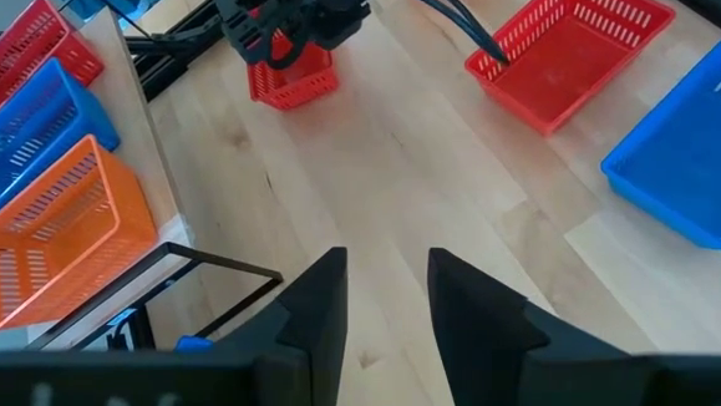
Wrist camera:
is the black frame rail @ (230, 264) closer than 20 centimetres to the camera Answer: No.
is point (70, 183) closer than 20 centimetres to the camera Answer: No.
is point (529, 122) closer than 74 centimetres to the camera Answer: Yes.
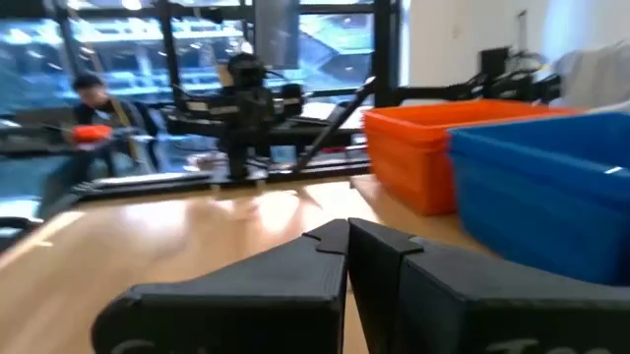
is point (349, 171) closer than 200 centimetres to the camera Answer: Yes.
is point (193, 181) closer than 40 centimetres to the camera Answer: No.
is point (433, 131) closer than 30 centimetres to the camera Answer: Yes.
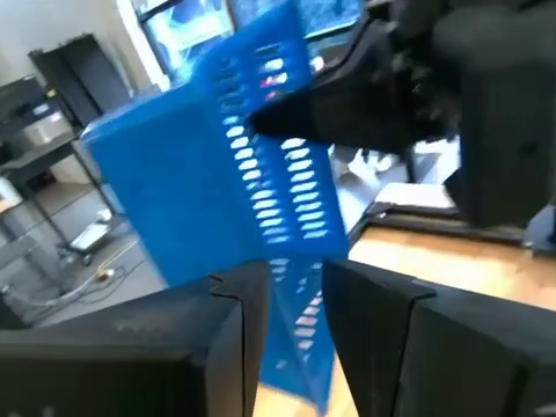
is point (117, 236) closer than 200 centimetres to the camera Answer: No.
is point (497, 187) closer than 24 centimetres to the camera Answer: Yes.
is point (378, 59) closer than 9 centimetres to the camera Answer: No.
